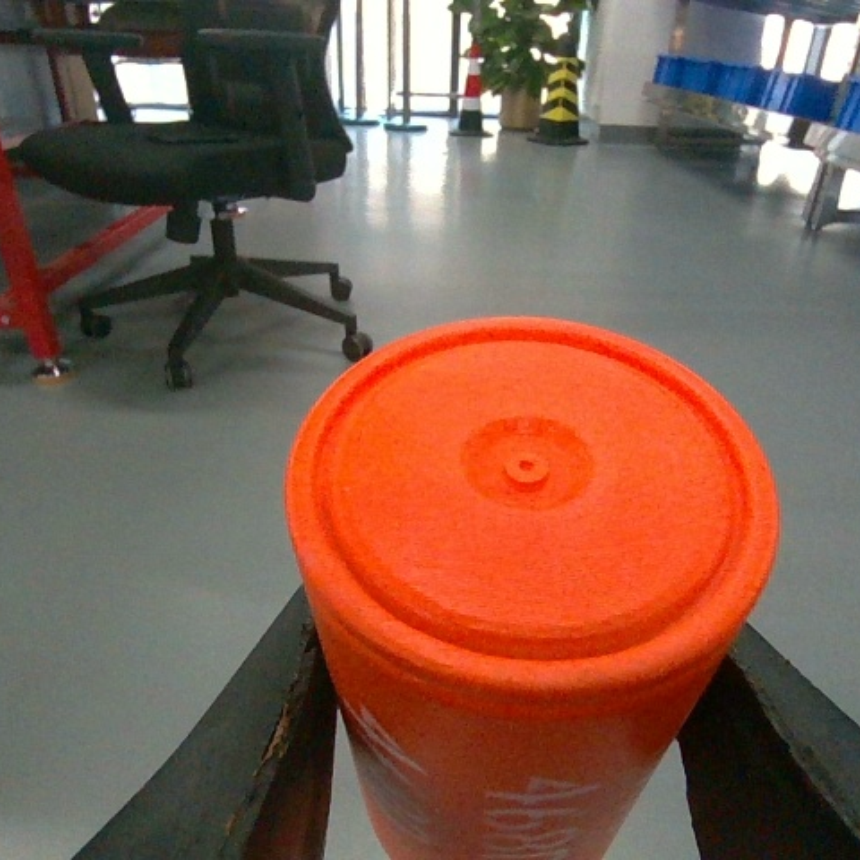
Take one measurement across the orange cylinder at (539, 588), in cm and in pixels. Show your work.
Physical size: about 4.0 cm
Edge pixels: (305, 588), (764, 588)
Size in pixels = 764 - 305 = 459 px
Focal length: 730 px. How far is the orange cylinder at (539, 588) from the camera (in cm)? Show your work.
Depth = focal length * physical size / size in pixels = 730 * 4.0 / 459 = 6.4 cm
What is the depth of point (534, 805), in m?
0.072
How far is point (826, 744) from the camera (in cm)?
6.5
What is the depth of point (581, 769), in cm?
6.8
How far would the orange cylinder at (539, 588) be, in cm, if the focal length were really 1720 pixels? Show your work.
Depth = focal length * physical size / size in pixels = 1720 * 4.0 / 459 = 15.0 cm
